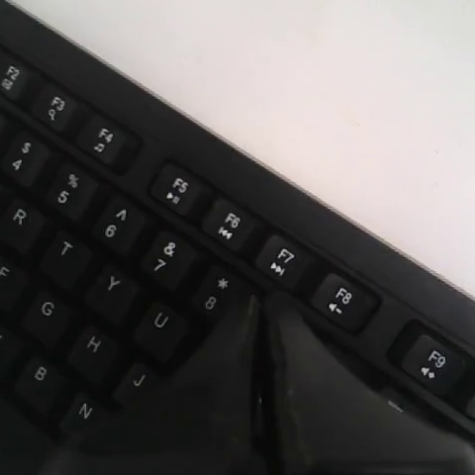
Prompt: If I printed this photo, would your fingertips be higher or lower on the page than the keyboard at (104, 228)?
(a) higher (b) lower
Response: (b)

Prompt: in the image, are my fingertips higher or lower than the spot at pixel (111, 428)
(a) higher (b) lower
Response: (a)

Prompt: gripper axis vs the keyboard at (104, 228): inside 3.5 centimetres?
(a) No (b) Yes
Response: (a)

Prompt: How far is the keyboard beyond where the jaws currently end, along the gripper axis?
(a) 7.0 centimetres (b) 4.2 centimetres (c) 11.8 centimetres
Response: (b)

